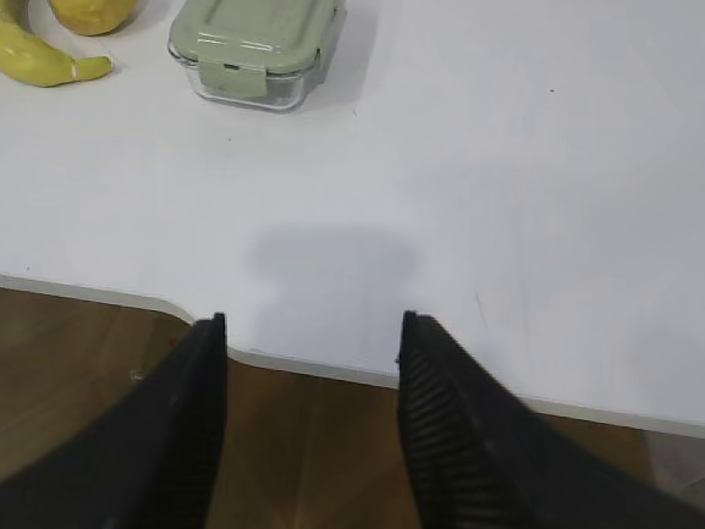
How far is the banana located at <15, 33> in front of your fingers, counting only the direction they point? 13.7 in.
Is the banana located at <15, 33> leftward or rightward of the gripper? Left.
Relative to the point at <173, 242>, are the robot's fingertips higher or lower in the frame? Lower.
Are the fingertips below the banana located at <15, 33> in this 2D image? Yes.
